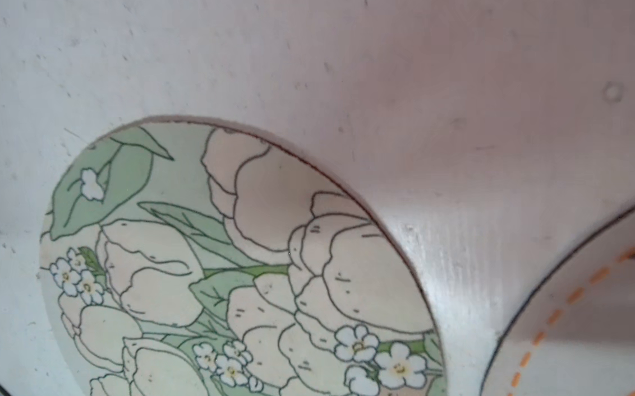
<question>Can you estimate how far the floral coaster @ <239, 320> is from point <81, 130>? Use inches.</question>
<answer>Around 3.5 in, point to point.</answer>
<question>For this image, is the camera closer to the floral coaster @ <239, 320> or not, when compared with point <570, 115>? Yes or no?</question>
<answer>no</answer>
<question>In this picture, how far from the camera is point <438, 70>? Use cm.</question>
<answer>10.0 cm from the camera.</answer>
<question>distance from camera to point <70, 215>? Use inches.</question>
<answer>Estimated at 6.3 in.</answer>
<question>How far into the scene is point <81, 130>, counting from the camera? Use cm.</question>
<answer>The depth is 14.5 cm.</answer>
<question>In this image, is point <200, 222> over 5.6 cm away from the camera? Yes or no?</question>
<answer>yes</answer>
